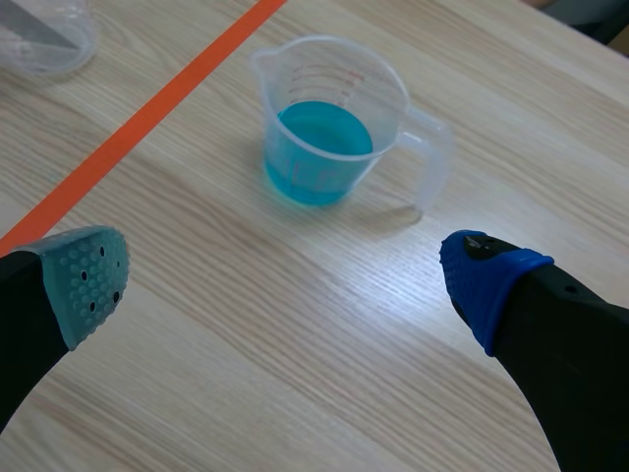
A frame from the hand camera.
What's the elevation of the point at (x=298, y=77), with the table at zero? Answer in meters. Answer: 0.063 m
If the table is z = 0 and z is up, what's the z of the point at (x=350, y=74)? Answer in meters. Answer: 0.066 m
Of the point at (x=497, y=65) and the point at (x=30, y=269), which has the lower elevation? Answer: the point at (x=497, y=65)
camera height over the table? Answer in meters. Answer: 0.270 m
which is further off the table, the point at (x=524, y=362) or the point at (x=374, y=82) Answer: the point at (x=524, y=362)
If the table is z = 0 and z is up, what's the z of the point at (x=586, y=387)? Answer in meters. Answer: 0.205 m
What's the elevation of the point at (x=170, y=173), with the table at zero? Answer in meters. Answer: 0.000 m
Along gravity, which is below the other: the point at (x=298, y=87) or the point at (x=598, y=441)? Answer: the point at (x=298, y=87)
